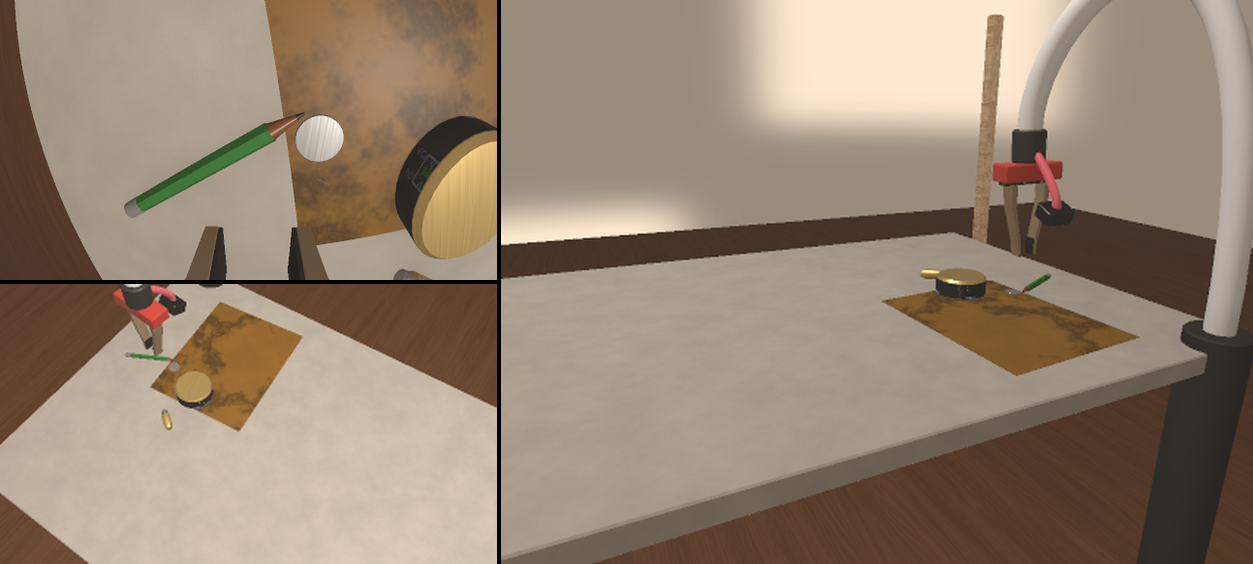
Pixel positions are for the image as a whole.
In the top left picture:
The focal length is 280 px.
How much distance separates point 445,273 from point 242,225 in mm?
182

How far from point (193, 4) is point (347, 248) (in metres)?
0.17

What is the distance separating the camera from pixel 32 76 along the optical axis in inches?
5.54

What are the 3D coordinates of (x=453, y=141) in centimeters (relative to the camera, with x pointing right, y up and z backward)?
(10.1, 0.0, -10.9)

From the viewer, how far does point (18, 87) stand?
100.6 cm

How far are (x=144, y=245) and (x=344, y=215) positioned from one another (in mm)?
140

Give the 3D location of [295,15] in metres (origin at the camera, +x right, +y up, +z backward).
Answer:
(0.022, 0.059, -0.121)

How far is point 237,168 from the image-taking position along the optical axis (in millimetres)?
151

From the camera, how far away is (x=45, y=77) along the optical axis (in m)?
0.14

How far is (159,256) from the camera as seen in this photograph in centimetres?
18.2

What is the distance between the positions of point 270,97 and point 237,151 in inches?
1.24

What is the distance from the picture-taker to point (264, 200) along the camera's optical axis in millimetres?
158

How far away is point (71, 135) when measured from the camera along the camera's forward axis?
0.503 ft

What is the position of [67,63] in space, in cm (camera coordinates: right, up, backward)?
(-10.9, 4.6, -13.7)

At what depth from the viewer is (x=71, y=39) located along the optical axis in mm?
131

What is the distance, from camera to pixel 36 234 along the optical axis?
4.446ft
